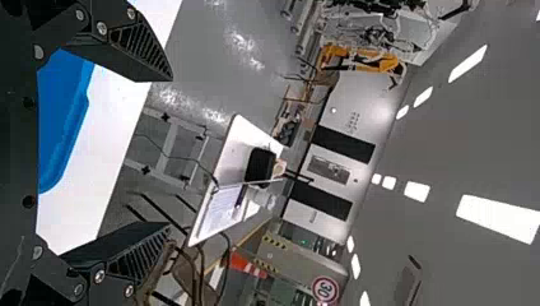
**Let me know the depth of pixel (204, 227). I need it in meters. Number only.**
1.23

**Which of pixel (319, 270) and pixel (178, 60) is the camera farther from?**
pixel (319, 270)

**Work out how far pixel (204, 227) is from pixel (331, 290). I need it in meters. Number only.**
4.08

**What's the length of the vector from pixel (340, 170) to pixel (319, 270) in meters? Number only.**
3.67

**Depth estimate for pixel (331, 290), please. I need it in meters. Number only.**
4.56

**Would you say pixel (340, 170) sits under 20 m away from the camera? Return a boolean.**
True

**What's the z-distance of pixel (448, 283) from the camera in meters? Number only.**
2.93

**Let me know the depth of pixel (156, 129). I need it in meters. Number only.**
1.82

